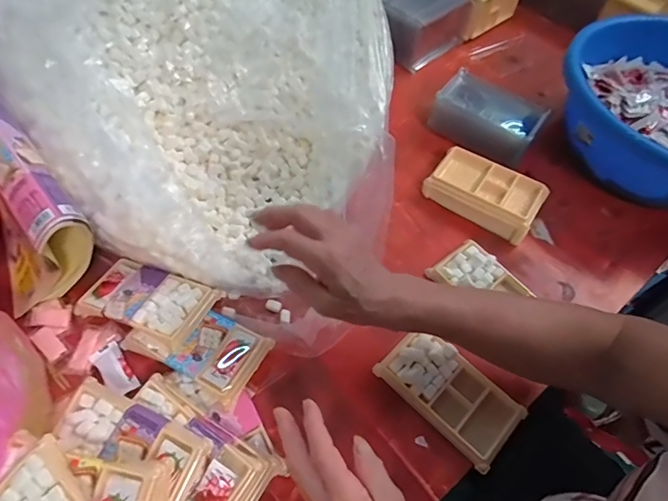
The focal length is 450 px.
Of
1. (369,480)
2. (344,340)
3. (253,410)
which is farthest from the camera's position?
(344,340)

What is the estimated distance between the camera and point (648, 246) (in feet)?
1.903

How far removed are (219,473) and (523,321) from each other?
28.9 centimetres

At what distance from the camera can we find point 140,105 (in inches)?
20.31

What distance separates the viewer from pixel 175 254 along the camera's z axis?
1.523 ft

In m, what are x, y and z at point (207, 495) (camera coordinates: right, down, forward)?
(-0.104, 0.201, 0.364)

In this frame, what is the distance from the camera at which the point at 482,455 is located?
1.370ft

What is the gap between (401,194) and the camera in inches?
23.69

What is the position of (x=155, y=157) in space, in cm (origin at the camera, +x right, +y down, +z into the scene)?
(-19.9, -10.4, 49.7)

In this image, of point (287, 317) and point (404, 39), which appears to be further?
point (404, 39)

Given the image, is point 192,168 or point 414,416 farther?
point 192,168

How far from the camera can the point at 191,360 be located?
1.418 ft

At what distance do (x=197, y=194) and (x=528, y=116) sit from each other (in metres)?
0.468

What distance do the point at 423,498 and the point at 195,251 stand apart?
1.060 feet

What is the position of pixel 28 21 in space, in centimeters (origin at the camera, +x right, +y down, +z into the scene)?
(-33.1, -24.8, 48.4)

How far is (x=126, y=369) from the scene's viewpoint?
45.3 cm

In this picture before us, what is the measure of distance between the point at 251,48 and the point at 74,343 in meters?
0.400

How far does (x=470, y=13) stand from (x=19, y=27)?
64.6 centimetres

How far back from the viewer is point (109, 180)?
474 millimetres

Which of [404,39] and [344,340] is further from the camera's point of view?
[404,39]

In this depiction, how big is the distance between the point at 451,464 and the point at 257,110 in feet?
1.494

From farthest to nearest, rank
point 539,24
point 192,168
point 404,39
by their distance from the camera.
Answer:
point 539,24, point 404,39, point 192,168

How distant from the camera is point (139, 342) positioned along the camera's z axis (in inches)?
17.68
